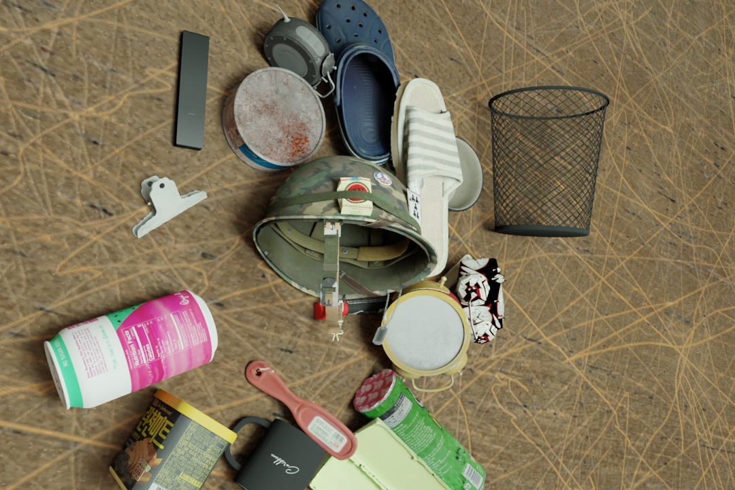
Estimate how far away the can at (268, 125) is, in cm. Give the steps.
Edges: (272, 67), (272, 171)
True size ≈ 13.7 cm
Size in the image = 171 - 67 = 104 px
Focal length ≈ 620 px
Depth = focal length × true size / size in the image = 620 × 13.7 / 104 = 81.7 cm
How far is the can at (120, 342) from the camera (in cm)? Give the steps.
Edges: (52, 376), (214, 322)
True size ≈ 18.7 cm
Size in the image = √((214 - 52)² + (376 - 322)²) = 171 px
Depth = focal length × true size / size in the image = 620 × 18.7 / 171 = 67.8 cm
